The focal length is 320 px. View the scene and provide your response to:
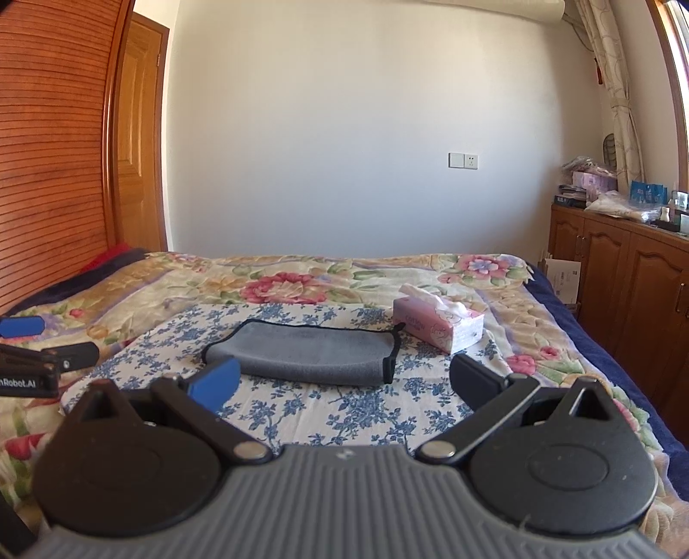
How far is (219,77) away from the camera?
65.23 inches

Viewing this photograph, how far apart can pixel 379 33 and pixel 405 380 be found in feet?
6.358

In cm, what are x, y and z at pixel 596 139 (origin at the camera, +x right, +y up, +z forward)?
(160.7, 91.9, 141.7)

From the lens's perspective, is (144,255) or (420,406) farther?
(144,255)

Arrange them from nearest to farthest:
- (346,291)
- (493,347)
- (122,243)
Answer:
(493,347)
(346,291)
(122,243)

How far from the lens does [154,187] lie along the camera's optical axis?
1807 millimetres

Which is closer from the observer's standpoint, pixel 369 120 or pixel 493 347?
pixel 493 347

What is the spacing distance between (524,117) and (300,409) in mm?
1954

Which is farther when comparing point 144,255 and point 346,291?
point 144,255

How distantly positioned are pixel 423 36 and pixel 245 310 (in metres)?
1.836

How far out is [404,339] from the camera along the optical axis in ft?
1.897

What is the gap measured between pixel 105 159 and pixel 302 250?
1.266 meters

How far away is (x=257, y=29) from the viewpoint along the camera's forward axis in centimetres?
153.2

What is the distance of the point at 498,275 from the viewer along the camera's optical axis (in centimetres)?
94.8

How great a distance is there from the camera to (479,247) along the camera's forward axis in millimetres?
1775

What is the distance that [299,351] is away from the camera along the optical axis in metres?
0.512

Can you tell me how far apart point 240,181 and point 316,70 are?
2.755 ft

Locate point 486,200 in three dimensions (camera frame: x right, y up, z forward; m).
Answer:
(0.814, 0.476, 1.689)

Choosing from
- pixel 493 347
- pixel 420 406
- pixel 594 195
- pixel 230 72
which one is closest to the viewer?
pixel 420 406

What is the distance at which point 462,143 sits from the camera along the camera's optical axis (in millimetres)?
1616

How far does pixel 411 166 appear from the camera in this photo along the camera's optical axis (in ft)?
5.578

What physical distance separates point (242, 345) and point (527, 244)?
1.789 m

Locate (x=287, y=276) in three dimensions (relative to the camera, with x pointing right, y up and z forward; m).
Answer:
(-0.189, 0.020, 1.003)
